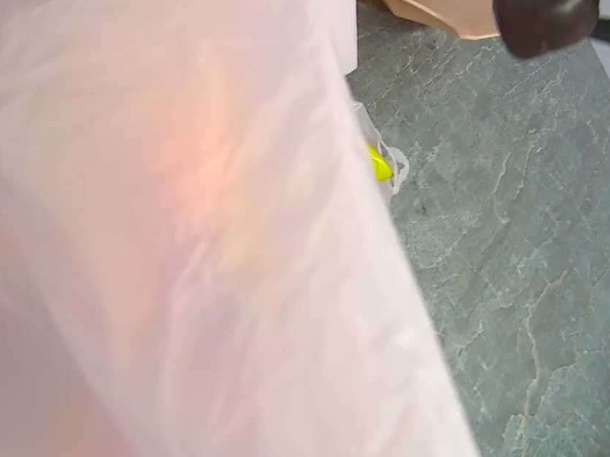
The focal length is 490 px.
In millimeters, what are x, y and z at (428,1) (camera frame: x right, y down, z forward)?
(100, -175, 412)

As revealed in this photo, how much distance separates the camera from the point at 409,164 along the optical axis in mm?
373

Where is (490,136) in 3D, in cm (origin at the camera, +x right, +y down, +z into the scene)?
(15.7, -7.4, 43.3)

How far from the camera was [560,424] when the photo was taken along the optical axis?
1.273 feet

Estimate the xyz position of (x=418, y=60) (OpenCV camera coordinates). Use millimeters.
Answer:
(91, -129, 409)

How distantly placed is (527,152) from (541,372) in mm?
179

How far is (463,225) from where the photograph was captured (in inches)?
15.26

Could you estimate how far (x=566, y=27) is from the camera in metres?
0.270

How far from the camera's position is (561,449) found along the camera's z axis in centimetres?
38.2

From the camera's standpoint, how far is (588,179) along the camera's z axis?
0.496m

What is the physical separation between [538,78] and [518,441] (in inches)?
12.51

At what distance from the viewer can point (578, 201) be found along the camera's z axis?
1.565 feet

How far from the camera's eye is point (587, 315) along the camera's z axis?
1.444 feet

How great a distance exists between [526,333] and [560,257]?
0.279 feet

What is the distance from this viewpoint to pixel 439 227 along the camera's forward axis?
37.4cm

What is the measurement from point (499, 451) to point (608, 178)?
30.5 centimetres
